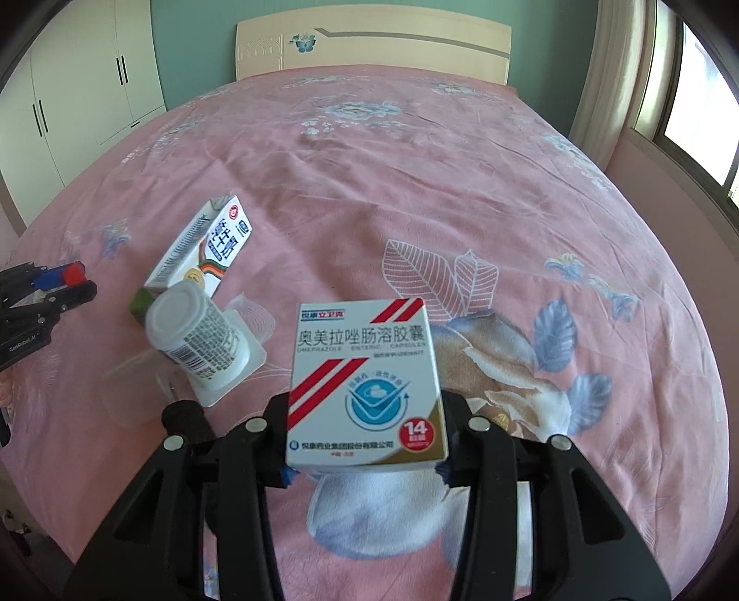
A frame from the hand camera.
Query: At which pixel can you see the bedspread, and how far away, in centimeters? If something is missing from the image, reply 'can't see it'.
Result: (462, 184), 35 centimeters
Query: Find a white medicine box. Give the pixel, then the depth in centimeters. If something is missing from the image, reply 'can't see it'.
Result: (364, 378), 8 centimeters
